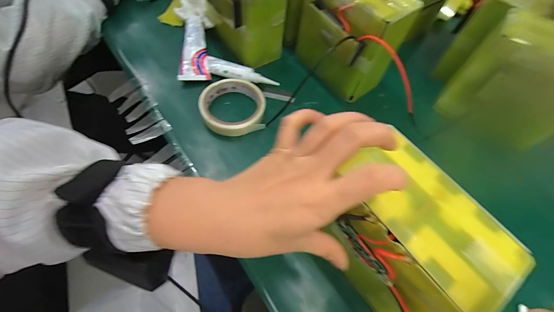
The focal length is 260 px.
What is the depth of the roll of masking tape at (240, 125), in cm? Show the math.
Endpoints: (198, 106), (266, 106)
Real span ≈ 10.2 cm
Apparent span = 266 - 198 = 68 px
Distance from the camera = focal length · real span / apparent span = 260 · 10.2 / 68 = 39.0 cm
